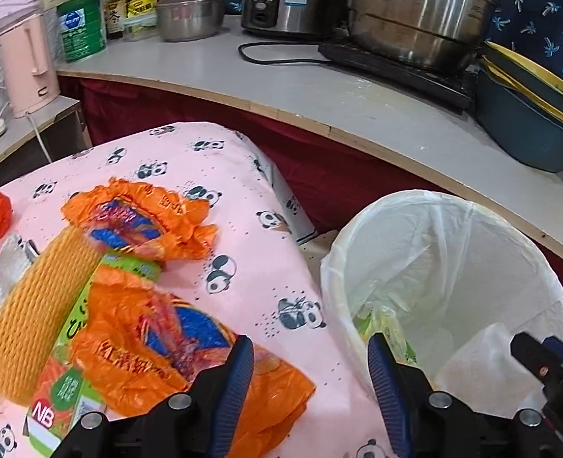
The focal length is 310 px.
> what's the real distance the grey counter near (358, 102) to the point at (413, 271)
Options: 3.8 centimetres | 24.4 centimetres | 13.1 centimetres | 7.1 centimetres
24.4 centimetres
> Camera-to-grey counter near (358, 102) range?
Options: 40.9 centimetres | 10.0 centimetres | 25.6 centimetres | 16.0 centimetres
40.9 centimetres
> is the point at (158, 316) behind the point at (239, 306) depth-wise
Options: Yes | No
No
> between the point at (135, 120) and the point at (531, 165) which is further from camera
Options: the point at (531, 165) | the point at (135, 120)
the point at (135, 120)
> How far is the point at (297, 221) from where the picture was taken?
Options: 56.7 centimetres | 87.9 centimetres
56.7 centimetres
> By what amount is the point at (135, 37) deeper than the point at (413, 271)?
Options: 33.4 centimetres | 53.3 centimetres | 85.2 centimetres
33.4 centimetres
